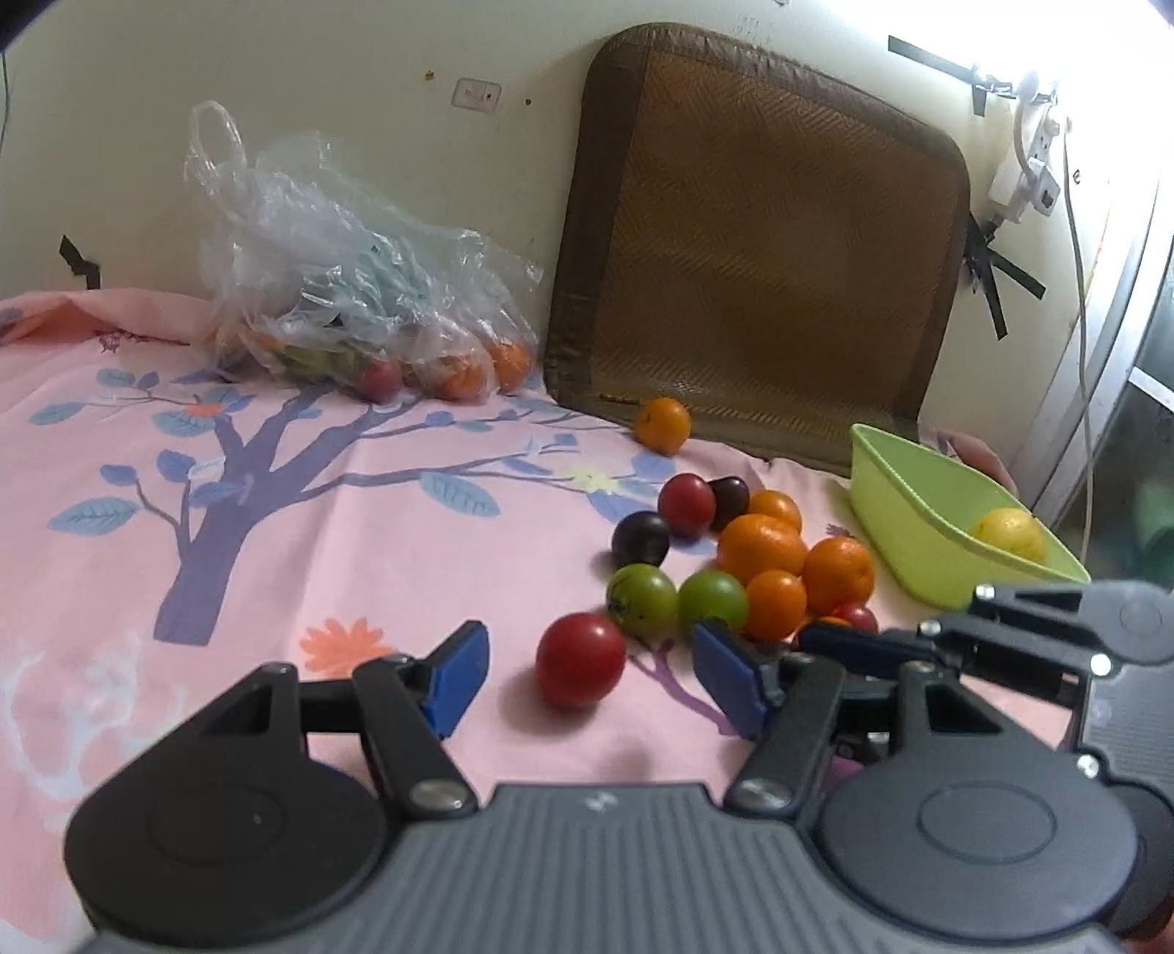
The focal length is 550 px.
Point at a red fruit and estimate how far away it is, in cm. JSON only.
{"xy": [579, 658], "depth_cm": 15.3}
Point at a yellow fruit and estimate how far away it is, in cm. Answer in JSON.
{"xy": [1010, 531], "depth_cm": 28.1}
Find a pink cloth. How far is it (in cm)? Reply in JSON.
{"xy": [366, 557], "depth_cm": 19.1}
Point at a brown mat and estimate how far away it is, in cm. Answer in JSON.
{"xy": [763, 243], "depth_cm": 38.3}
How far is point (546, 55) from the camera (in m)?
0.293
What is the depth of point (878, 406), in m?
0.481
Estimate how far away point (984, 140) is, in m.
0.350
